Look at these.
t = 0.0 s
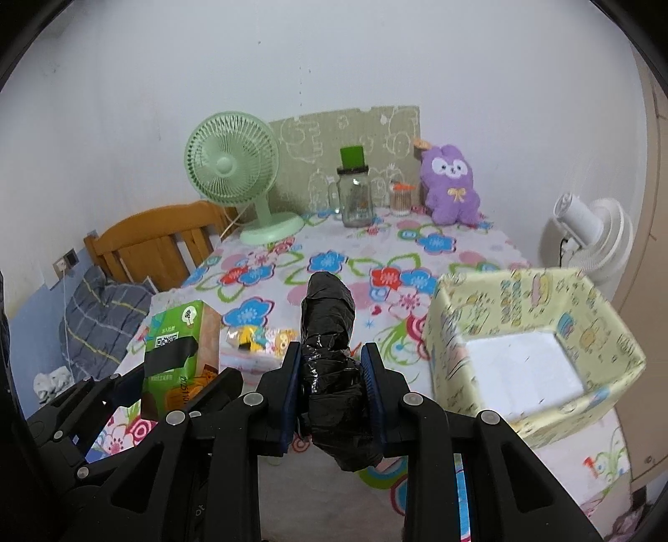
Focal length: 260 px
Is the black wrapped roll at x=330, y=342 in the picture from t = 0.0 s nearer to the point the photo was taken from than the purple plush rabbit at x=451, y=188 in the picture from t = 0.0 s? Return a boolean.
True
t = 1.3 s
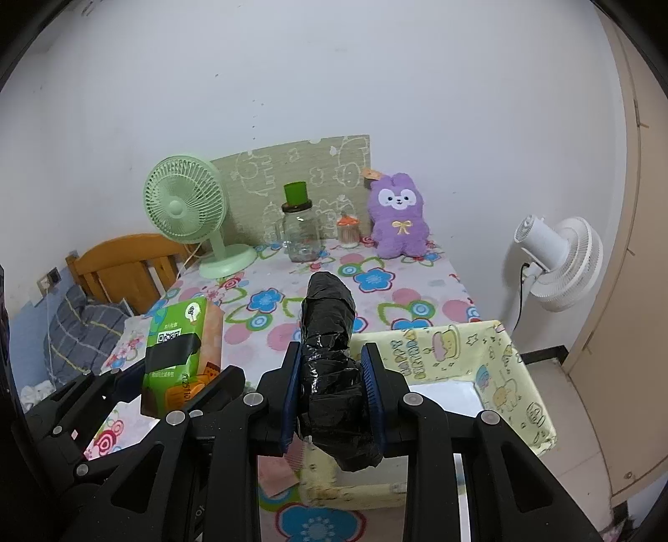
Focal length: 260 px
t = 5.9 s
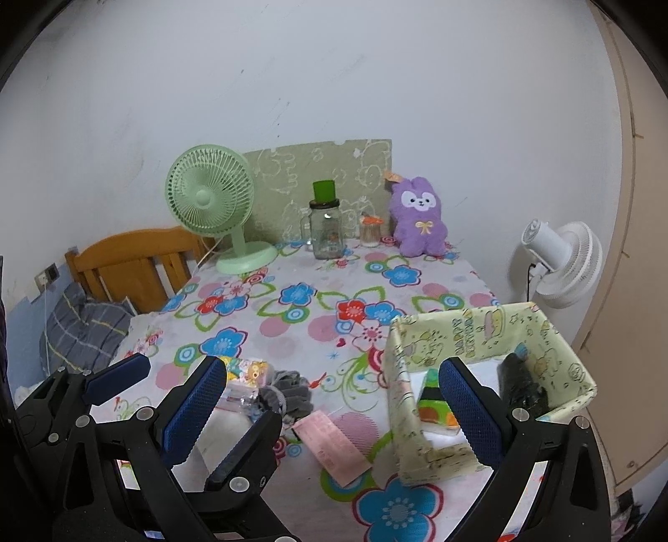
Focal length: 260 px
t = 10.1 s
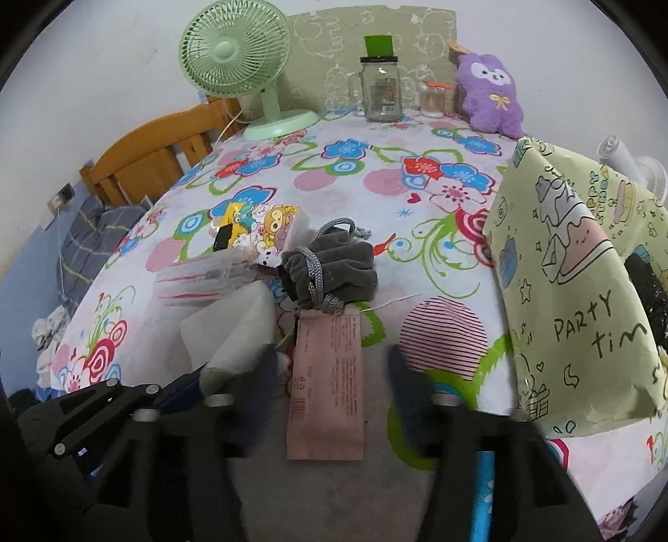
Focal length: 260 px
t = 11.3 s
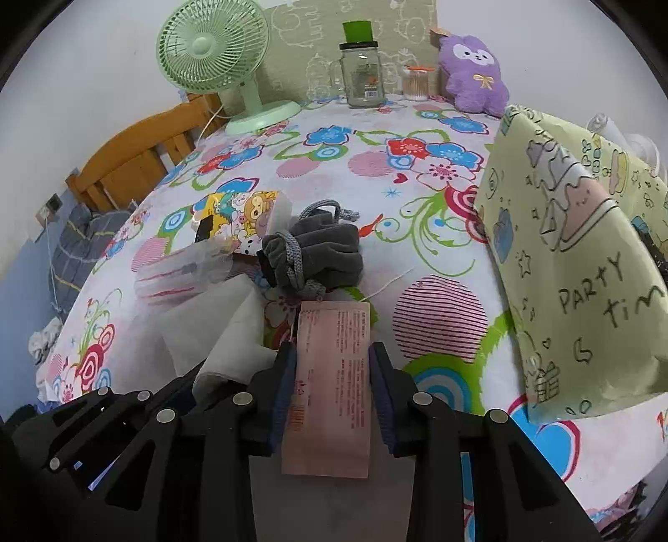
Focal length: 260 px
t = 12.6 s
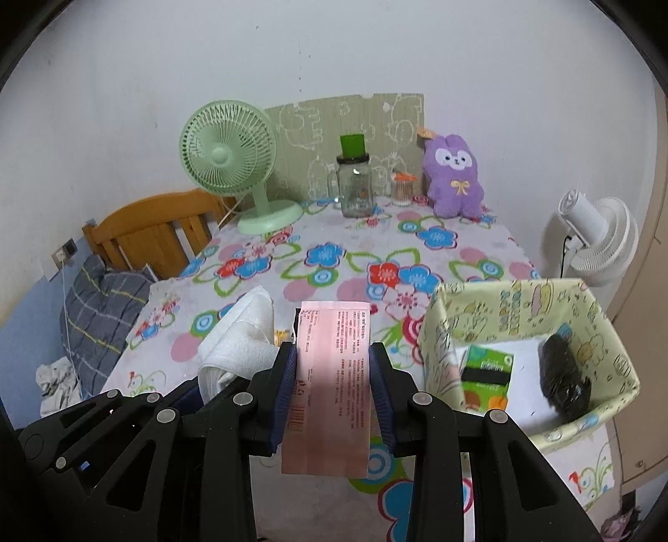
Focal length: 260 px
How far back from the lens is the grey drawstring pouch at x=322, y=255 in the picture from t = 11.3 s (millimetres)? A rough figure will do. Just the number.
139
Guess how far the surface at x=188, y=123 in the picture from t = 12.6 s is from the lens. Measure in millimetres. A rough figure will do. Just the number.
382
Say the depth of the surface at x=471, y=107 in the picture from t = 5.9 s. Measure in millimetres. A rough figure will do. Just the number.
515
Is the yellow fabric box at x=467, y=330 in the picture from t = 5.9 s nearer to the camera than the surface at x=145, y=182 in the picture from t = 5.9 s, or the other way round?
yellow fabric box at x=467, y=330 in the picture from t = 5.9 s
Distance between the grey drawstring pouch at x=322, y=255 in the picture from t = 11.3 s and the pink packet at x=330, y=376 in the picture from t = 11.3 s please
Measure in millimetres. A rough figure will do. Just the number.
64
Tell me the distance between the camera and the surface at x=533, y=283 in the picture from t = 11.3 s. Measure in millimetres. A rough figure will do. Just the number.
96
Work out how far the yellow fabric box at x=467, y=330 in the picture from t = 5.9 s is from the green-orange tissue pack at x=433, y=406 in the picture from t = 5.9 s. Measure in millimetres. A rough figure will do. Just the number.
96
